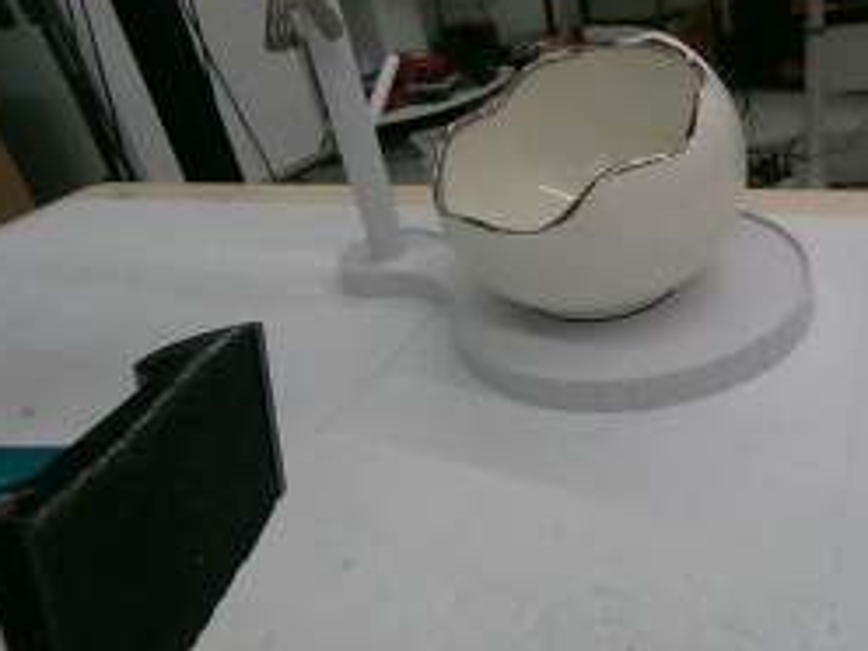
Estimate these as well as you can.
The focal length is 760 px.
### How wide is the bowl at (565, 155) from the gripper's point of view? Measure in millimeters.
Approx. 123 mm

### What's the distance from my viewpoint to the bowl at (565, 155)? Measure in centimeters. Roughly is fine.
Approx. 36 cm

